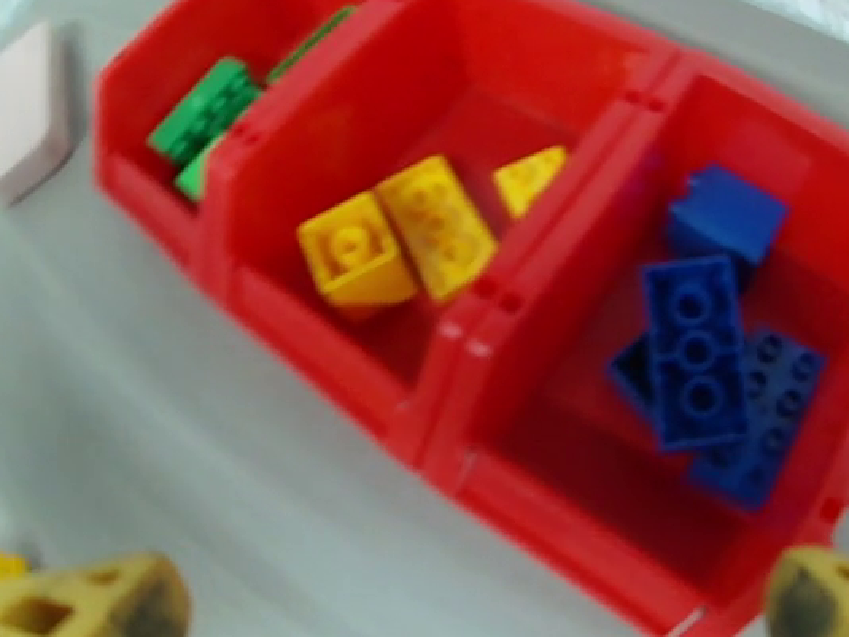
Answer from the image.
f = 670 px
If someone said the camera shows the blue brick located at (695, 320) on the gripper's left, would you agree or disagree?
Answer: disagree
If the wrist camera rolled 180 degrees about its lens axis, on which side of the green lego located at (226, 89) would the pink block located at (27, 145) appear, right or left?
Answer: right
During a left-to-right gripper sweep in the camera's view, is the pink block located at (27, 145) reached before or after the gripper's present spot?
Answer: before
Towing the blue brick located at (695, 320) and the pink block located at (27, 145) away from the lens together, is the pink block located at (27, 145) the trailing one?
Answer: no
